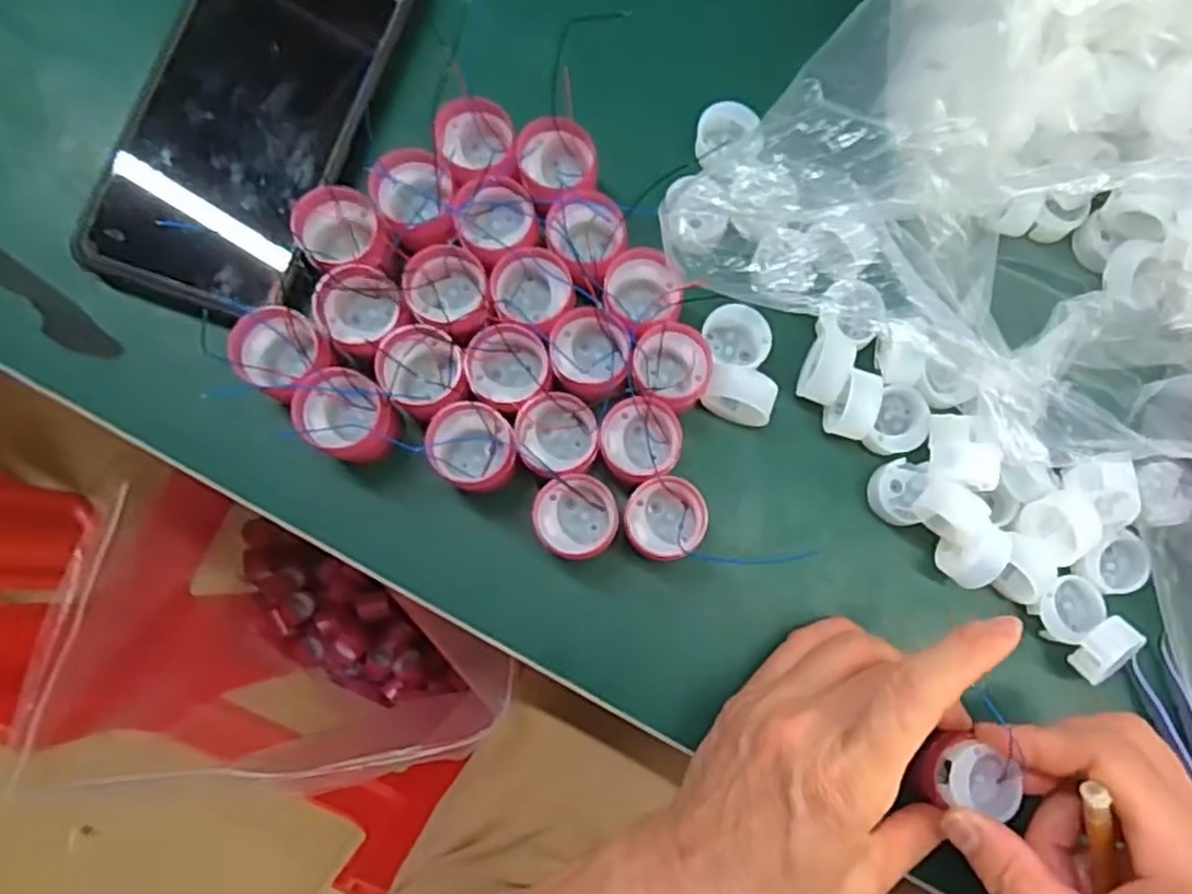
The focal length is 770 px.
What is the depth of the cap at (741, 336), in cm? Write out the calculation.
Endpoints: (701, 336), (772, 336)
Physical span ~ 2.8 cm
Apparent span = 772 - 701 = 71 px
Distance from the camera = focal length * physical span / apparent span = 770 * 2.8 / 71 = 30.4 cm
